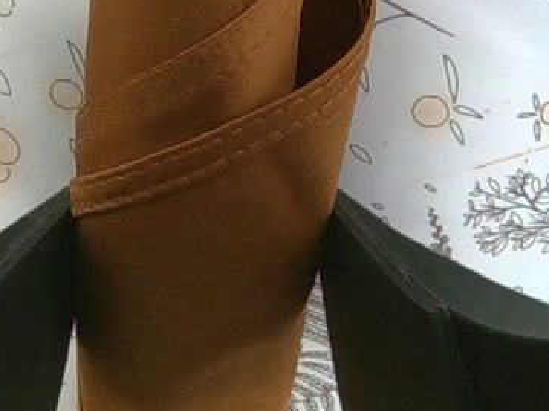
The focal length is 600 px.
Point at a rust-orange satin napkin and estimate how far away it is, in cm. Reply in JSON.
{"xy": [205, 130], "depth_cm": 10.4}
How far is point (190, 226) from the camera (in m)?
0.111
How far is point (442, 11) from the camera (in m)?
0.133
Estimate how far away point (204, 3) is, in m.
0.097
